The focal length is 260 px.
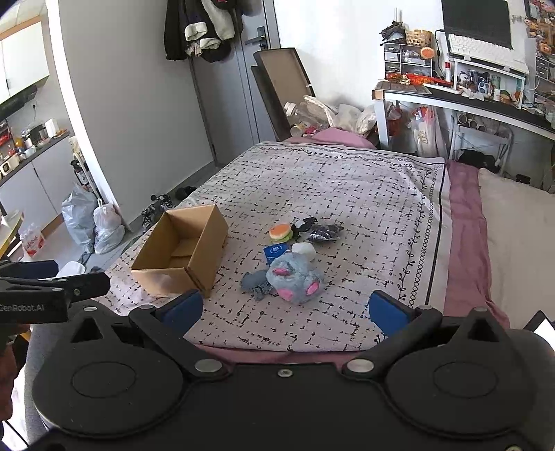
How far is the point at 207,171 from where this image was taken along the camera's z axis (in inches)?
80.61

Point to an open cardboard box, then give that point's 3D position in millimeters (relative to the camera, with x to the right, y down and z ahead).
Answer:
(180, 250), at (-265, 57, 618)

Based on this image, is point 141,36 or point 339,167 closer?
point 339,167

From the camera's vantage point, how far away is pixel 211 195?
2.661 feet

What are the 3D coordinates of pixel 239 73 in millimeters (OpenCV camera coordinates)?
(-299, -1030, 1480)

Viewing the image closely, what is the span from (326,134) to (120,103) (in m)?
1.27

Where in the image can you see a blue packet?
[274,252]

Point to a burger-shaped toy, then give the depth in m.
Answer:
(281,231), 0.561 m

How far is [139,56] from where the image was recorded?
1.20 meters

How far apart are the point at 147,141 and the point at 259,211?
1.30m

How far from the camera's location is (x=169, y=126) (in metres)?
1.63

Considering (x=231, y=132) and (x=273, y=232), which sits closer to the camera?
(x=273, y=232)

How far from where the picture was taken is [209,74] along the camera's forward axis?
1.58 m

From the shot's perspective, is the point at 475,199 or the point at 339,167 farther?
the point at 339,167

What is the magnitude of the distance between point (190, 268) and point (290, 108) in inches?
37.37

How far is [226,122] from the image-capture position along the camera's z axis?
1810mm

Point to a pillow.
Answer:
(516, 236)

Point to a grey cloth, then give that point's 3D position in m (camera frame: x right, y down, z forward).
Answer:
(255, 283), at (-0.056, 0.104, 0.482)

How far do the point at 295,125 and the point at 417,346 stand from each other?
1.24 m

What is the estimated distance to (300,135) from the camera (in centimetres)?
118.3

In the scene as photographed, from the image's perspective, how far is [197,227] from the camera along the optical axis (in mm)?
626

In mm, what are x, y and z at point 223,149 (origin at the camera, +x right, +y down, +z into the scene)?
(-498, -643, 1994)
